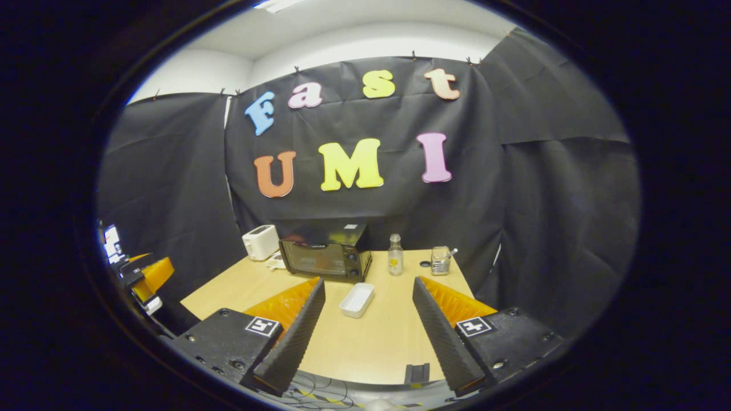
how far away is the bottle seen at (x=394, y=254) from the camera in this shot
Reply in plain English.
68.4 cm.
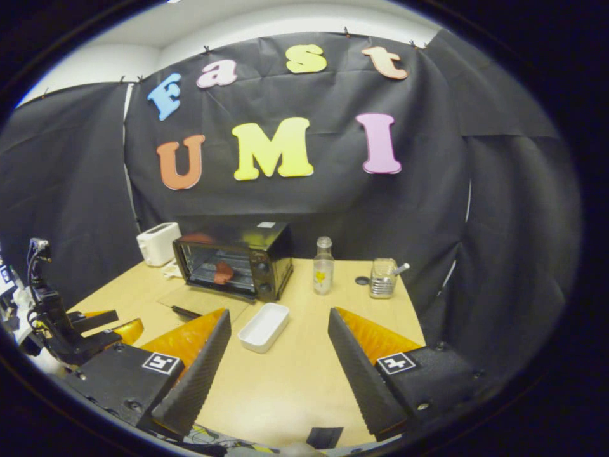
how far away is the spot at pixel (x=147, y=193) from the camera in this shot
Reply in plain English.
84.8 cm.
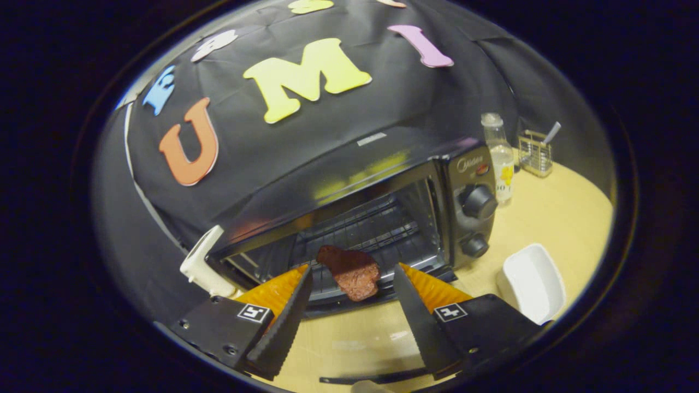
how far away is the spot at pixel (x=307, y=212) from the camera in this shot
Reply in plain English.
13.5 cm.
